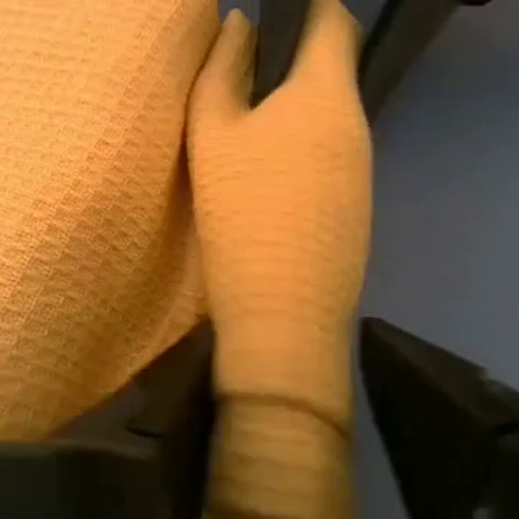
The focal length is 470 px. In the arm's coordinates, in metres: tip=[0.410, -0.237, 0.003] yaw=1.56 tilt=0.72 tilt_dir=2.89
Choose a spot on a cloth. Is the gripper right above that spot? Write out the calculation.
Cloth: at (280, 185)
Where the gripper would land: (287, 345)
Error right in the image: about -0.005 m
Error up in the image: about 0.034 m
Image right, in the arm's axes = (cos(yaw), sin(yaw)) = (cos(1.56), sin(1.56)) = (0.011, 1.000)
Image up, in the arm's axes = (-sin(yaw), cos(yaw)) = (-1.000, 0.011)
Move = error right * image right + error up * image up = -0.005 * (0.011, 1.000) + 0.034 * (-1.000, 0.011) = (-0.034, -0.005) m
New position = tip + move = (0.410, -0.237) + (-0.034, -0.005) = (0.376, -0.242) m
Distance to move = sqrt((-0.034)^2 + (-0.005)^2) = 0.034 m
Lined up (within 0.02 m)? 0.034 >= 0.02, so no
